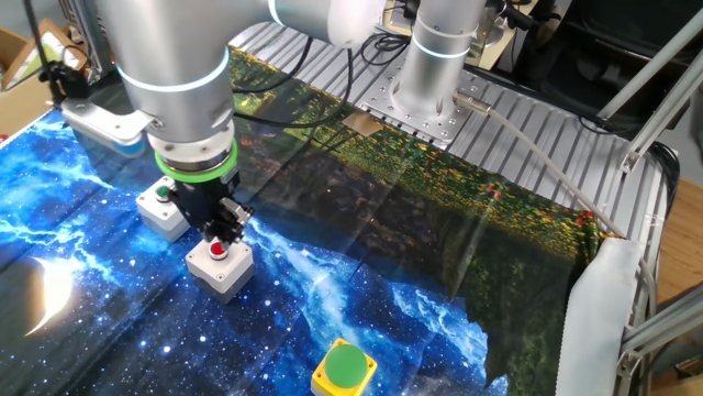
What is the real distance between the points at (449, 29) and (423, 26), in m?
0.06
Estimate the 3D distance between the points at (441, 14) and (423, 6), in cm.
4.9
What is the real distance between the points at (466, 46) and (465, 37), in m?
0.03
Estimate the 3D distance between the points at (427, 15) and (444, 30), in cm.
4.3
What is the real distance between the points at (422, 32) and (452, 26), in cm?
6.7
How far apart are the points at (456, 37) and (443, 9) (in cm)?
6.7
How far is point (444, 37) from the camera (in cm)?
98.5
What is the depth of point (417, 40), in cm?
103.0
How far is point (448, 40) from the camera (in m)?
0.99
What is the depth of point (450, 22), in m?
0.96
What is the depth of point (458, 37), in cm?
98.5
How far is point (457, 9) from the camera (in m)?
0.94
